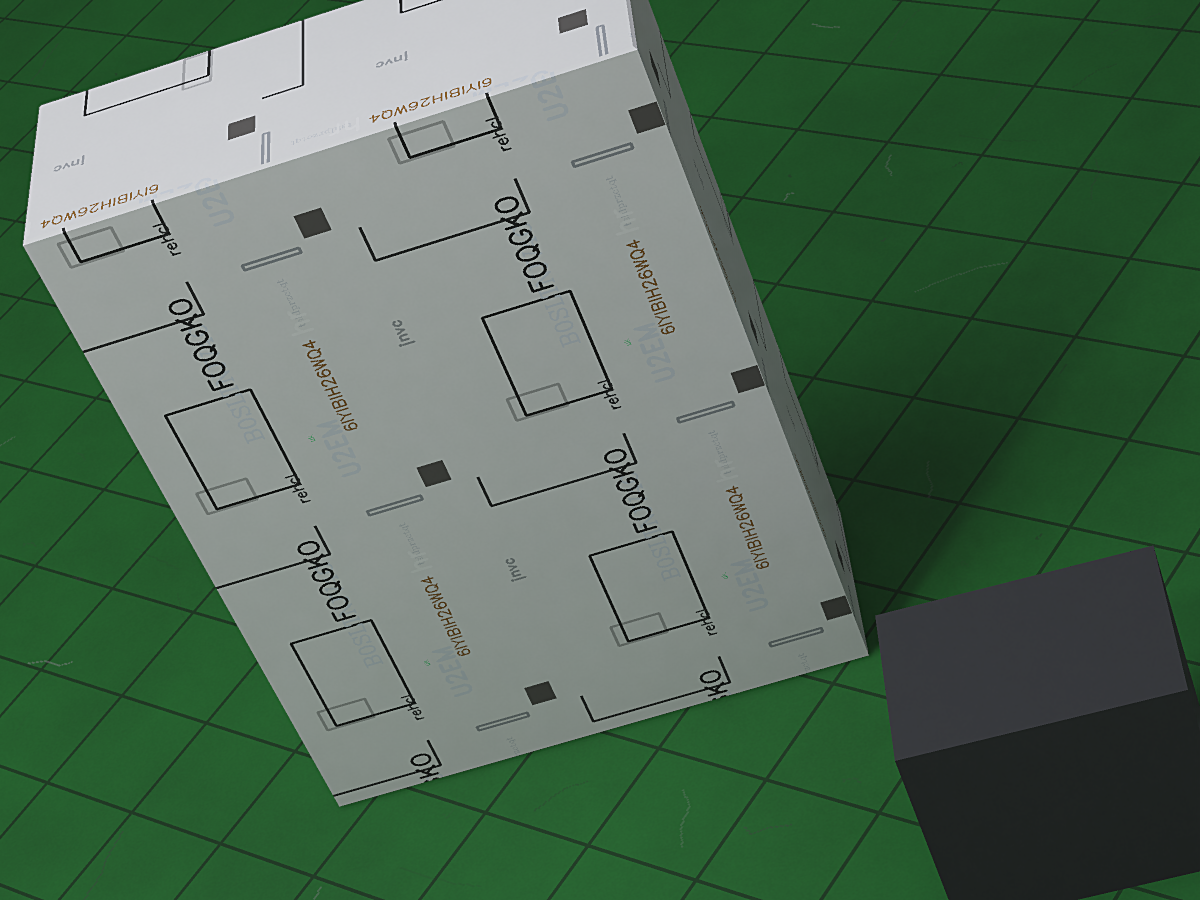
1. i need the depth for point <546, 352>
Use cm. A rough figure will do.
78 cm
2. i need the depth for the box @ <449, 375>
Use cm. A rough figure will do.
78 cm
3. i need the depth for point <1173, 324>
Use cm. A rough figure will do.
91 cm
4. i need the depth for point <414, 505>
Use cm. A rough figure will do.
81 cm
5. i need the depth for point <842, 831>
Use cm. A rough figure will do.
81 cm
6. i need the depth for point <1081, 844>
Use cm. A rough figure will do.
75 cm
